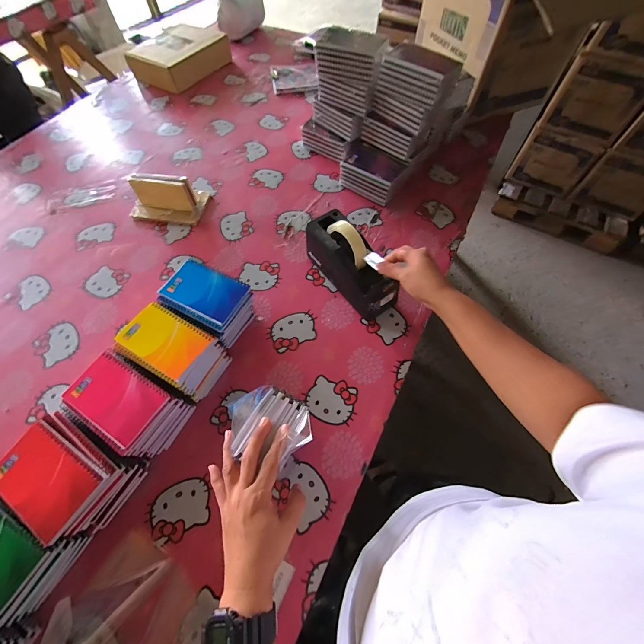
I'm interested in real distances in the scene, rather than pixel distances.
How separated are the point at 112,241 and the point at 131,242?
0.135 feet

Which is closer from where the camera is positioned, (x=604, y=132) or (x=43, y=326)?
(x=43, y=326)

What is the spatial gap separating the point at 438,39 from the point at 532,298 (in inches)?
48.51

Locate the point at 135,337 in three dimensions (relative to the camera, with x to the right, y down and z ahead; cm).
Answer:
(-28.5, 2.4, 46.1)

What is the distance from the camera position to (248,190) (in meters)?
0.738

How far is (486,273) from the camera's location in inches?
66.49

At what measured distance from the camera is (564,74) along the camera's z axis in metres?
1.359

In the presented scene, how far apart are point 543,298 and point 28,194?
2053 millimetres

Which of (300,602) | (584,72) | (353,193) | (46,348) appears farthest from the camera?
(584,72)

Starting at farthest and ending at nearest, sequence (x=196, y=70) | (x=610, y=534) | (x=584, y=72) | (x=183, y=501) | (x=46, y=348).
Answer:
1. (x=584, y=72)
2. (x=196, y=70)
3. (x=46, y=348)
4. (x=183, y=501)
5. (x=610, y=534)

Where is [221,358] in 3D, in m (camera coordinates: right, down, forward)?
(-0.172, 0.063, 0.517)

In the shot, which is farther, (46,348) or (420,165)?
(420,165)

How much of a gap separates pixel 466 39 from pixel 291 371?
921mm

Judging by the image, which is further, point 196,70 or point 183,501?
point 196,70

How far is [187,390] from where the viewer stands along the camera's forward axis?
46.6 cm

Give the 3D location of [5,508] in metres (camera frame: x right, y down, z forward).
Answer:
(-0.377, 0.222, 0.360)

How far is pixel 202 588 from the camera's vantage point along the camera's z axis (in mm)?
394

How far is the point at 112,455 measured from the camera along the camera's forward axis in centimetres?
40.8

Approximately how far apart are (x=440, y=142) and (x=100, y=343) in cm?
89.7

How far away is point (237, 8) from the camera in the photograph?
1.058 meters

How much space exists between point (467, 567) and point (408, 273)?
1.060 ft

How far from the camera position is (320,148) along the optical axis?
0.793m

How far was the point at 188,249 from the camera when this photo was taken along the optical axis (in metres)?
0.656
